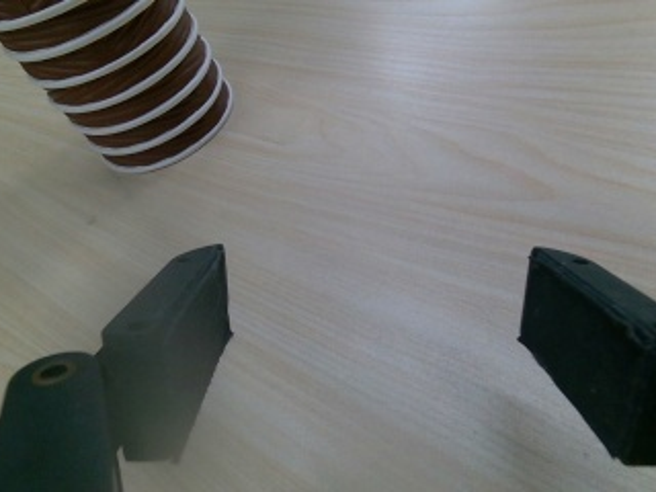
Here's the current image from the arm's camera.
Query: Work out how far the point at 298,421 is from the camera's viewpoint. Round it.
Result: Estimated at 15cm.
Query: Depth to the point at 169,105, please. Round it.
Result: Somewhere near 22cm.
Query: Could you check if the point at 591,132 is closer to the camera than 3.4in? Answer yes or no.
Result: no
